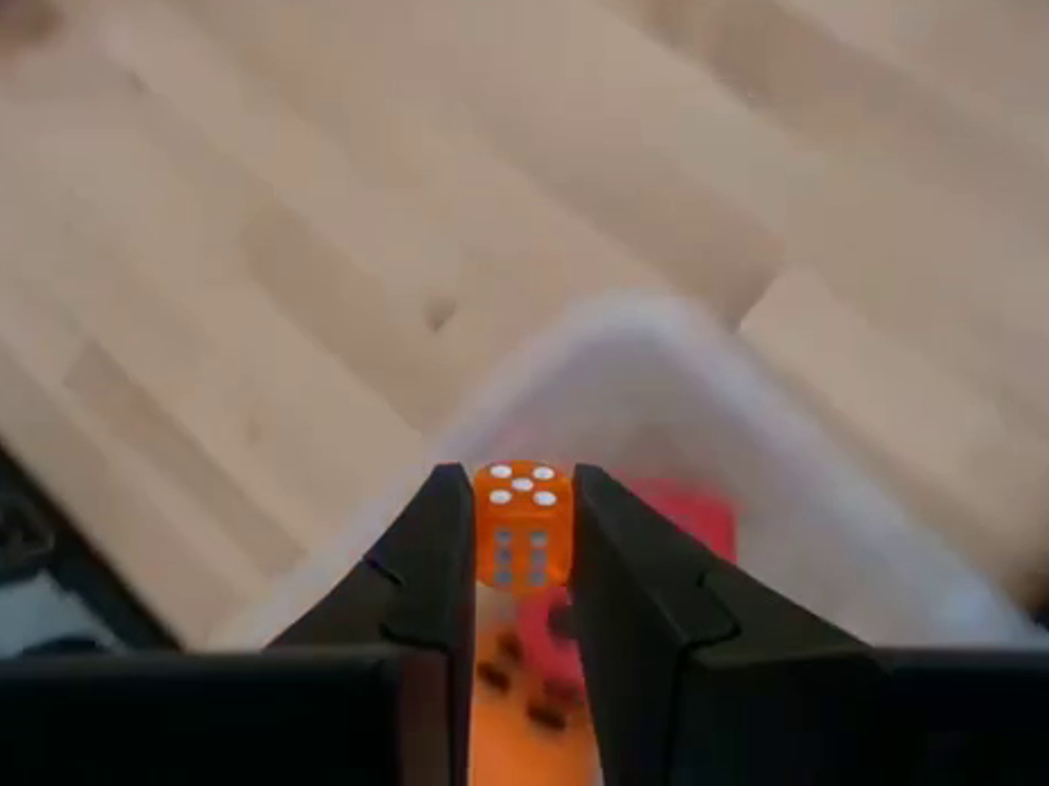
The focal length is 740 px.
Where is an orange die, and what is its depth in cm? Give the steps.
Position in the image: (519, 488)
Opposite edges: (523, 460), (523, 592)
Size in the image = 592 − 460 = 132 px
Actual size ≈ 1.8 cm
Distance from the camera = focal length × actual size / size in the image = 740 × 1.8 / 132 = 10.1 cm
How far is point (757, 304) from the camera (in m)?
0.35
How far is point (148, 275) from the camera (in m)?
0.44
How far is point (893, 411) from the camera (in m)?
0.34
